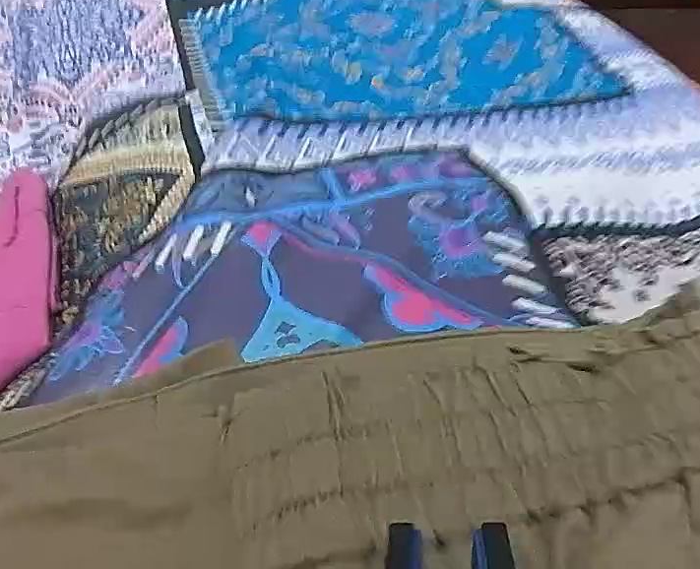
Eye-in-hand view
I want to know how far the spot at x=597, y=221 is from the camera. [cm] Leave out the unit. 25.0
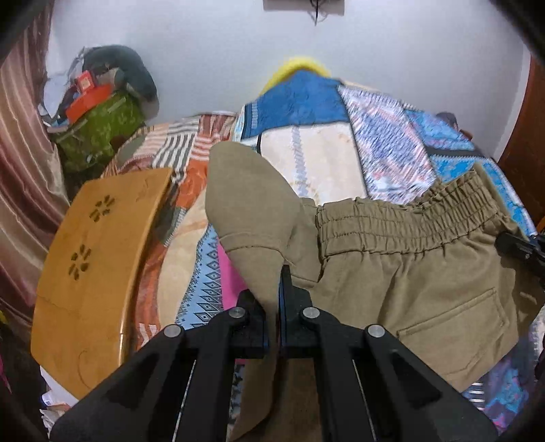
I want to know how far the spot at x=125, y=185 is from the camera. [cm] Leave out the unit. 38.8
